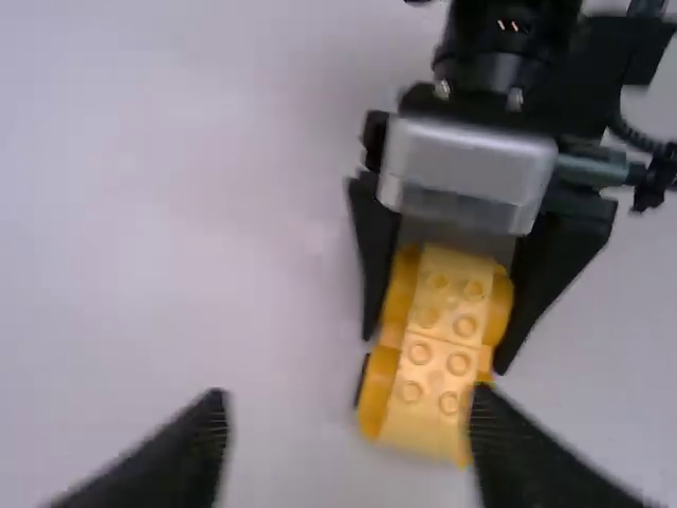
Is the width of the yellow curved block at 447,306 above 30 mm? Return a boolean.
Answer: true
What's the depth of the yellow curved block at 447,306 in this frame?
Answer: 17.8 cm
